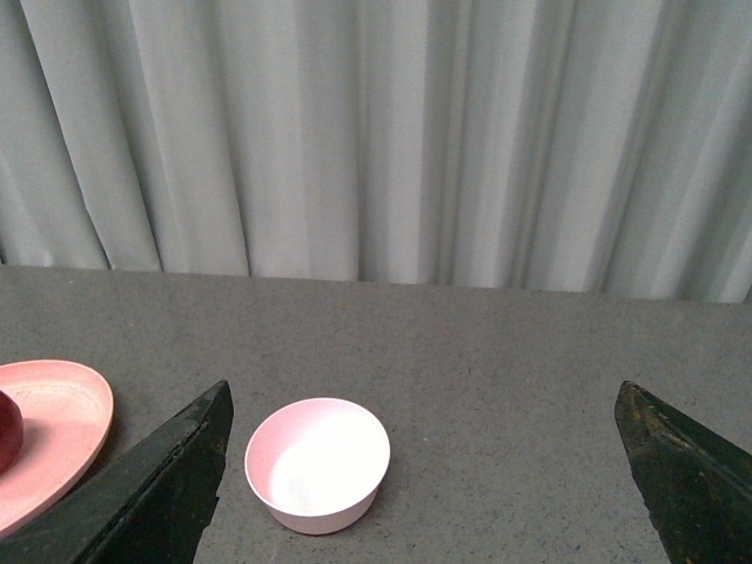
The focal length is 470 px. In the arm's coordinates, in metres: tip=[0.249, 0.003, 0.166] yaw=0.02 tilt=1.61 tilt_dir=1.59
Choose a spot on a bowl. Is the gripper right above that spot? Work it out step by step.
Bowl: at (317, 457)
Where the gripper would land: below the image
Gap right in the image ≈ -0.064 m
Gap up in the image ≈ 0.236 m
Image right, in the arm's axes = (cos(yaw), sin(yaw)) = (cos(0.02), sin(0.02)) = (1.000, 0.020)
Image up, in the arm's axes = (-sin(yaw), cos(yaw)) = (-0.020, 1.000)
Move = gap right × image right + gap up × image up = -0.064 × (1.000, 0.020) + 0.236 × (-0.020, 1.000) = (-0.069, 0.235) m
Goal = tip + move = (0.249, 0.003) + (-0.069, 0.235) = (0.180, 0.238) m
Length of the move = √((-0.069)² + 0.235²) = 0.245 m
Lined up (within 0.02 m)? 0.245 ≥ 0.02, so no
